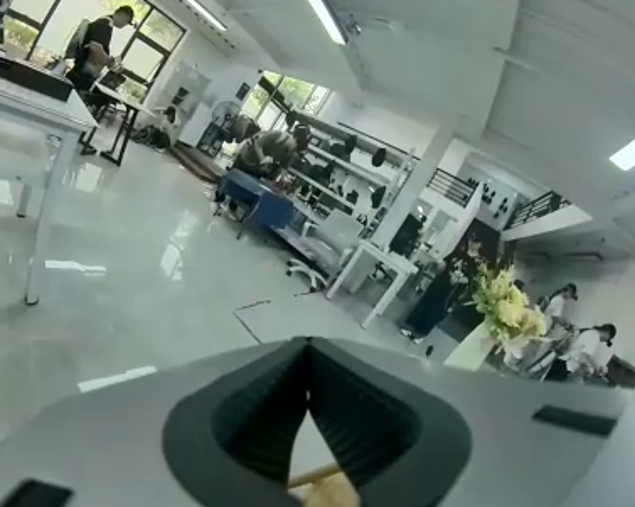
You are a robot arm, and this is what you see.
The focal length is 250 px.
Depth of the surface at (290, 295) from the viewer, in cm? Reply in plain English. Relative to the camera, the surface at (290, 295) sits at a depth of 235.0 centimetres.
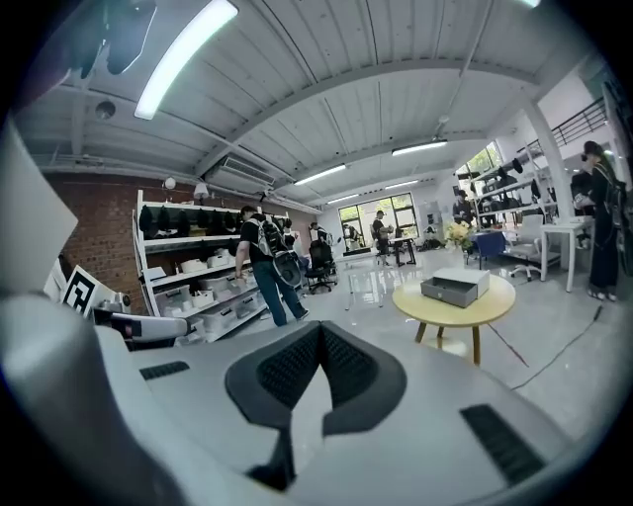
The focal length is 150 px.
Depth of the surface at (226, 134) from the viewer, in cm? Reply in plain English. Relative to the camera, the surface at (226, 134) sits at a depth of 167.7 centimetres.
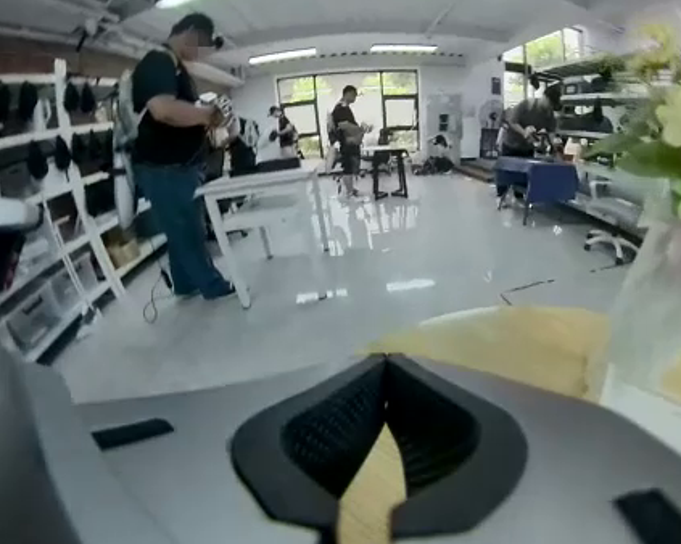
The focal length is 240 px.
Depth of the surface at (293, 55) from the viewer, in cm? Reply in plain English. Relative to the camera, the surface at (293, 55) sits at a depth of 317.0 centimetres.
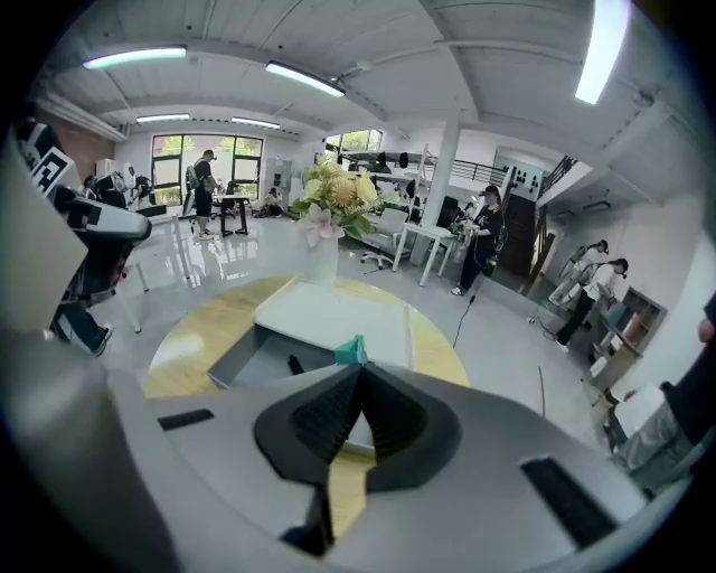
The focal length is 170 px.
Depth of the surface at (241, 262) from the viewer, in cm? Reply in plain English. Relative to the camera, the surface at (241, 262) sits at a depth of 189.2 centimetres.
